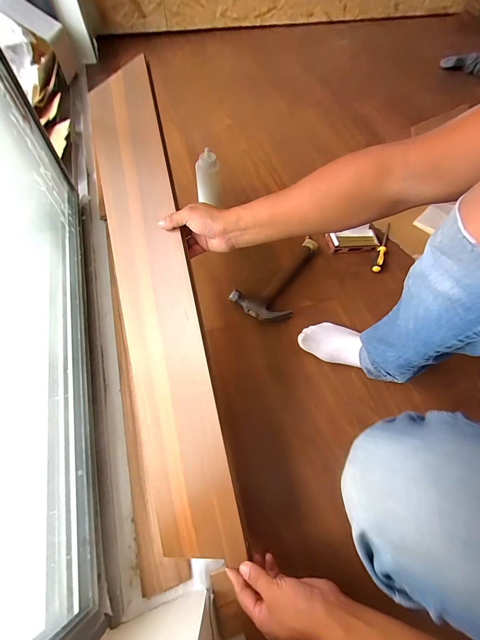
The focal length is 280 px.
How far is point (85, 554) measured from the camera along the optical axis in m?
0.419

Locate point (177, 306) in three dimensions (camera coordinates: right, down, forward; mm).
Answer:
(-105, -23, 468)

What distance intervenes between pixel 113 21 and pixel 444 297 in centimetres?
174.6

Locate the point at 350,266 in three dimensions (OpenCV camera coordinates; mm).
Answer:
(304, -148, 771)

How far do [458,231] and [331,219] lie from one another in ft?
0.559

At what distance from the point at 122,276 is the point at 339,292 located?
51.8 centimetres

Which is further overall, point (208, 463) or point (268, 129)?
point (268, 129)

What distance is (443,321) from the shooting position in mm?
321

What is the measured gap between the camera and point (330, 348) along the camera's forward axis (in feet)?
1.961

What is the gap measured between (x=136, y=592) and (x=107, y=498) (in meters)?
0.151

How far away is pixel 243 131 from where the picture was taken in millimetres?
998

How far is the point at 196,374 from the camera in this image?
45.1 centimetres

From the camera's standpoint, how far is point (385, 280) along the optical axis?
0.744 meters

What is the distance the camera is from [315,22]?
129.1cm

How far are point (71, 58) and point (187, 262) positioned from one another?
3.803ft

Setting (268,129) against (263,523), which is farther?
(268,129)

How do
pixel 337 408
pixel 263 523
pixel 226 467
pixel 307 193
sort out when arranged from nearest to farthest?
pixel 307 193, pixel 226 467, pixel 263 523, pixel 337 408

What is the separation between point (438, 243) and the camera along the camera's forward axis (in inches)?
11.46

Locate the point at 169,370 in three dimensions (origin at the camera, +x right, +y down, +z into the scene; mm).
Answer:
(-116, 84, 464)

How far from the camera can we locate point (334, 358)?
0.606 meters

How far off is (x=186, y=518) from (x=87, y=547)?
0.149 metres

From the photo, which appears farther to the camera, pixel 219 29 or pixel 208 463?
pixel 219 29

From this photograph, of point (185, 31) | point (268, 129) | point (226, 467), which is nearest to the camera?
point (226, 467)
